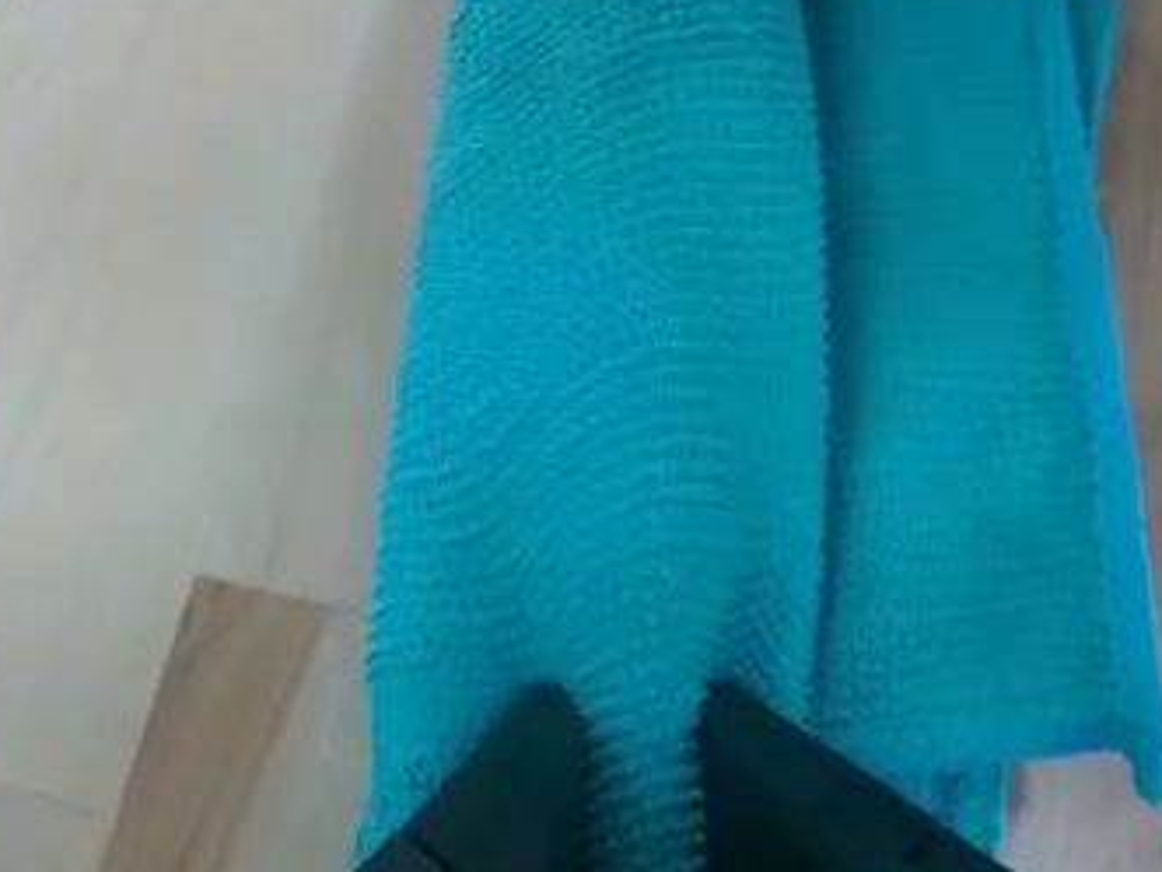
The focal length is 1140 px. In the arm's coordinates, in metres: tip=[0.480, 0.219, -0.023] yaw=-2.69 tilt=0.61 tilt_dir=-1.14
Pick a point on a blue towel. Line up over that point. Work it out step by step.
Blue towel: at (764, 474)
Going straight down, the gripper lands at: (621, 726)
Gap right in the image ≈ 0.011 m
Gap up in the image ≈ 0.021 m
Image right, in the arm's axes = (cos(yaw), sin(yaw)) = (cos(-2.69), sin(-2.69)) = (-0.900, -0.436)
Image up, in the arm's axes = (-sin(yaw), cos(yaw)) = (0.436, -0.900)
Move = gap right · image right + gap up · image up = 0.011 · (-0.900, -0.436) + 0.021 · (0.436, -0.900) = (-0.001, -0.024) m
Target = tip + move = (0.480, 0.219) + (-0.001, -0.024) = (0.479, 0.195) m
Length of the move = √((-0.001)² + (-0.024)²) = 0.024 m
Lined up to begin with (within 0.02 m)? 0.024 ≥ 0.02, so no
